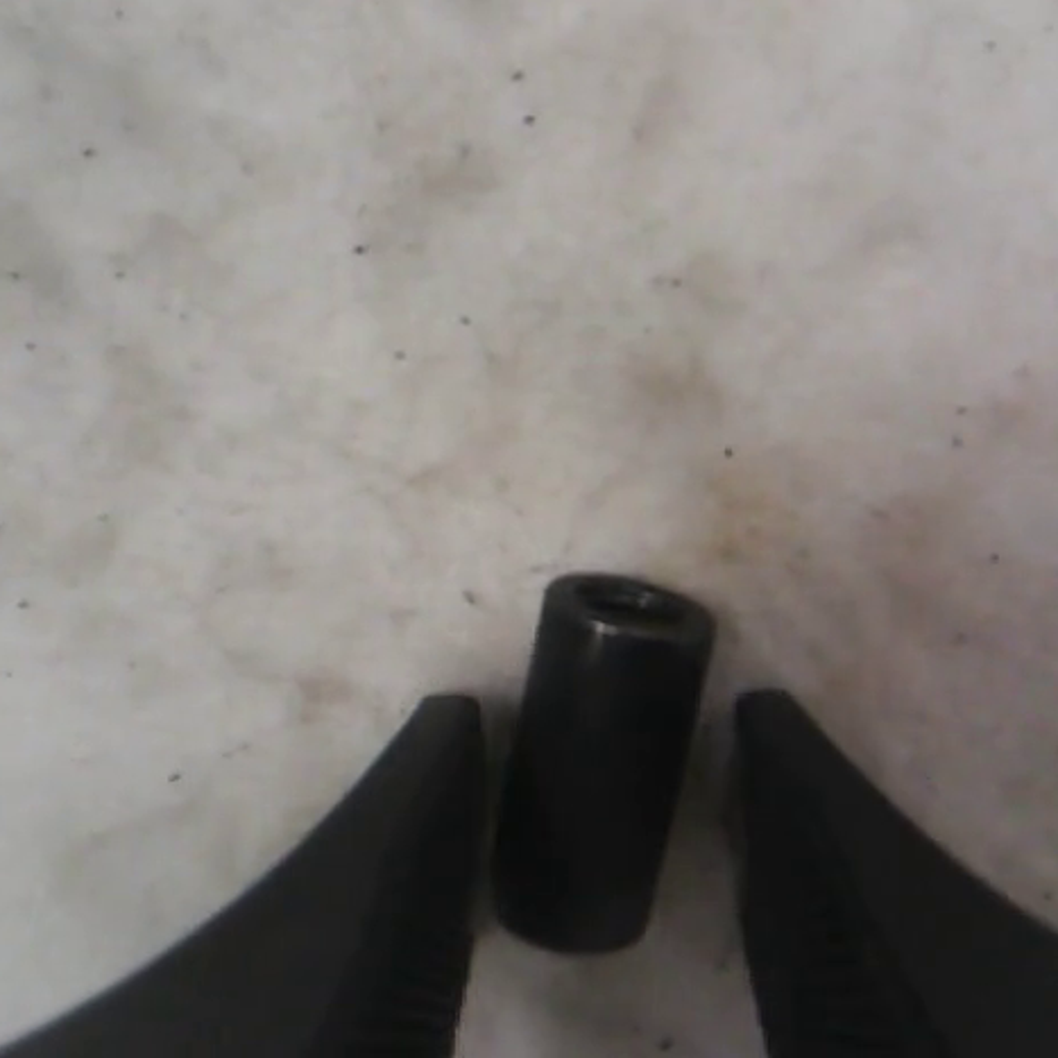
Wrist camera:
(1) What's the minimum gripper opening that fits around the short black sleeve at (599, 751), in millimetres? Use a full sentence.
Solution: Side to side, the width of the short black sleeve at (599, 751) is about 17 millimetres.
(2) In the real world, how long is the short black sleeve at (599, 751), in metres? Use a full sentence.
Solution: The length of the short black sleeve at (599, 751) is about 0.037 metres.
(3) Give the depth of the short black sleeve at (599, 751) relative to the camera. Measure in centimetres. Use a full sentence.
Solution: The camera is separated from the short black sleeve at (599, 751) by 10.7 centimetres.
